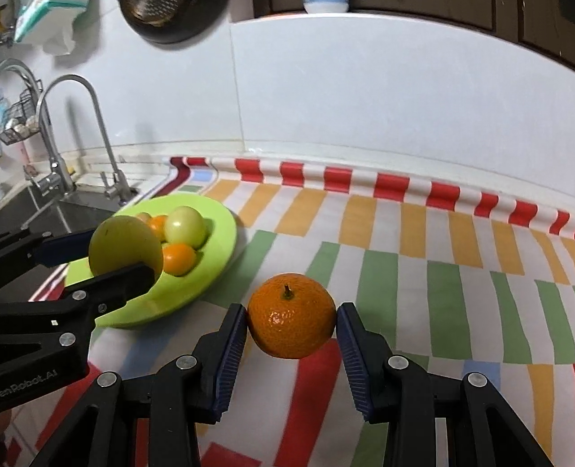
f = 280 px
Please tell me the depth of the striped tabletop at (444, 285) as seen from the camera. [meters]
I'd estimate 0.238 m.
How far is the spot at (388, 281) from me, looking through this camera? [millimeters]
It's roughly 251 mm from the lens.
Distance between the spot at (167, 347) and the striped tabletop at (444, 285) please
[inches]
Just about 10.3 in.
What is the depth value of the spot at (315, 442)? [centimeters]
The camera is 14.3 cm from the spot at (315, 442).
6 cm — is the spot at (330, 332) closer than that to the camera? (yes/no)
no
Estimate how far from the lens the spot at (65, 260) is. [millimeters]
About 136 mm from the camera.
